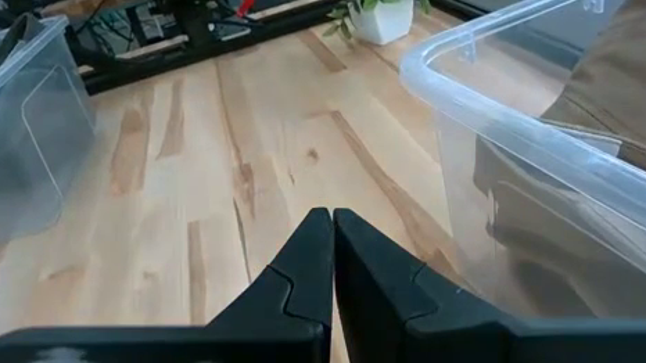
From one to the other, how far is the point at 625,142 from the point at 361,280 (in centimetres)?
20.7

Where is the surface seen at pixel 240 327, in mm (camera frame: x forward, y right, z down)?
(57, -10, 18)

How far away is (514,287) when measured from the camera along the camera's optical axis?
0.799ft

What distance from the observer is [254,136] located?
49.0 cm

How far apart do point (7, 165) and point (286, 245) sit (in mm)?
403

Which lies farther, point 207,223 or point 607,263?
point 207,223

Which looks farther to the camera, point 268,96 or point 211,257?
point 268,96

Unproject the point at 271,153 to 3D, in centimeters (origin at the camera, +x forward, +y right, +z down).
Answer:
(45.5, -5.3, -2.9)

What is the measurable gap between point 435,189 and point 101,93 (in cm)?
57.0

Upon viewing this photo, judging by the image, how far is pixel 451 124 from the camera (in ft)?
0.68

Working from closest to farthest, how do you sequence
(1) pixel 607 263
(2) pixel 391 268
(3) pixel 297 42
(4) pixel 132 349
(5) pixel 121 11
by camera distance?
(4) pixel 132 349
(2) pixel 391 268
(1) pixel 607 263
(3) pixel 297 42
(5) pixel 121 11

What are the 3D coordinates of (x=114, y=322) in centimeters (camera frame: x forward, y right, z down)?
(31.7, -14.9, 10.0)

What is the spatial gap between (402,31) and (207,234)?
1.316 ft

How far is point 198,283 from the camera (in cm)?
33.2

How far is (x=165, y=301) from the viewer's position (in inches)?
12.75

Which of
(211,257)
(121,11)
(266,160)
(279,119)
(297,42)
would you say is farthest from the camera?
(121,11)

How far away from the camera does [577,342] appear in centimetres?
3.6

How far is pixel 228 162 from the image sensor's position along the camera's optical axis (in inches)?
17.95

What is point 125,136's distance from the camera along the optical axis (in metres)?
0.56

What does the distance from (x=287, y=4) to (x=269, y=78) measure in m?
0.29

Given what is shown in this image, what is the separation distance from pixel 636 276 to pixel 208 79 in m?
0.59

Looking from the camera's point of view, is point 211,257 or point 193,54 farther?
point 193,54

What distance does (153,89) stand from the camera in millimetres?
665
